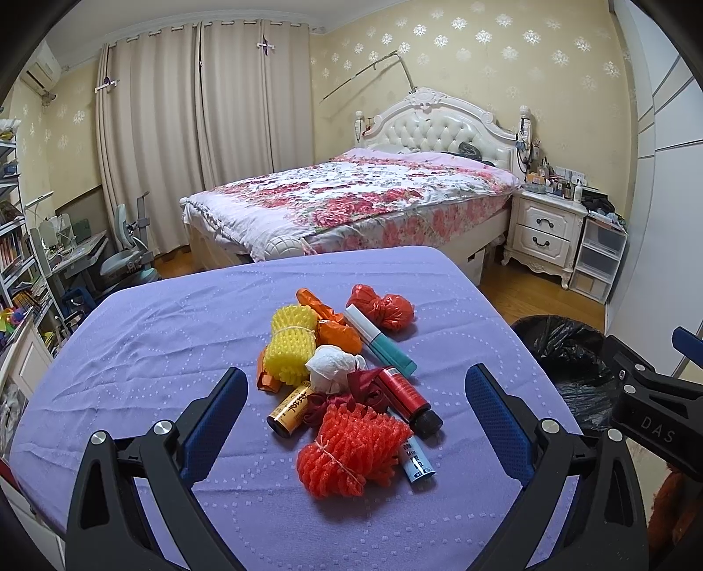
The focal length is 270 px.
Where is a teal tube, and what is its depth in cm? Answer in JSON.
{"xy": [380, 341], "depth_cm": 25.8}
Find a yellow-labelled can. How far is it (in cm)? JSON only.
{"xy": [292, 409], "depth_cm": 19.9}
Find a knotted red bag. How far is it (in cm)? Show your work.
Location: (382, 308)
Edge pixels: (349, 298), (414, 319)
Size in the image = sqrt((414 - 349)^2 + (319 - 298)^2) = 68 px
True size: about 7.7 cm
Depth = focal length * true size / size in the image = 270 * 7.7 / 68 = 30.6 cm
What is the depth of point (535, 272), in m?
1.564
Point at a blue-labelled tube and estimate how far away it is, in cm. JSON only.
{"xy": [418, 459], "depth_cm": 16.2}
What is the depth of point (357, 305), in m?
0.293
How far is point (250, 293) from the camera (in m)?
0.399
